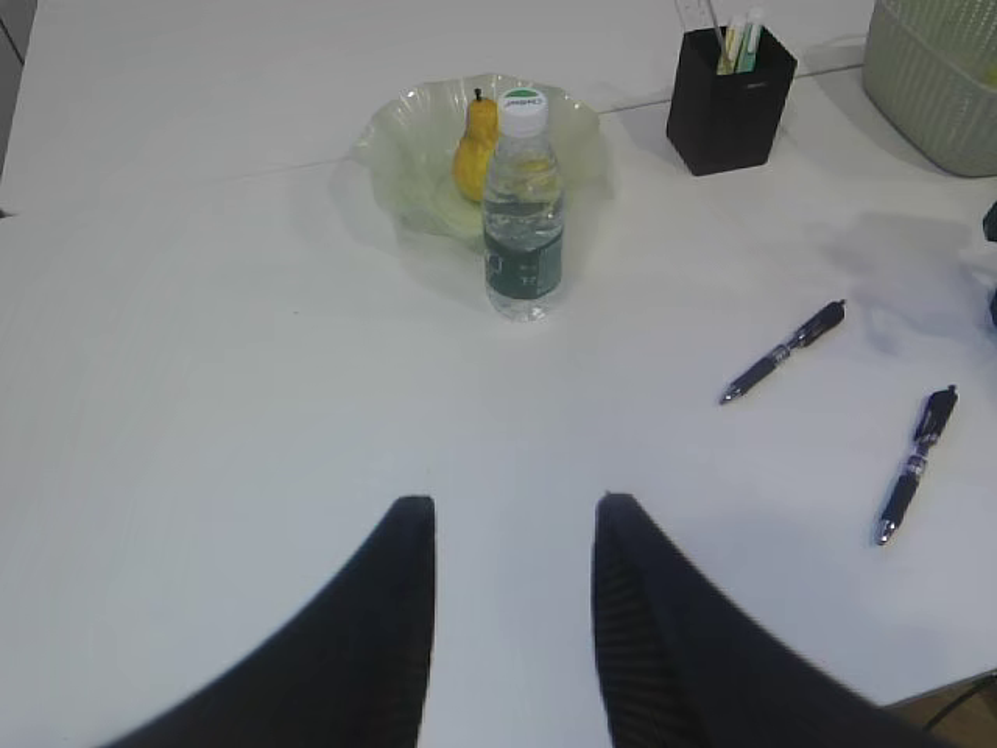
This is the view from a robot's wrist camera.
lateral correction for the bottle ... Right.
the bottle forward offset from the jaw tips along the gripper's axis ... 414 mm.
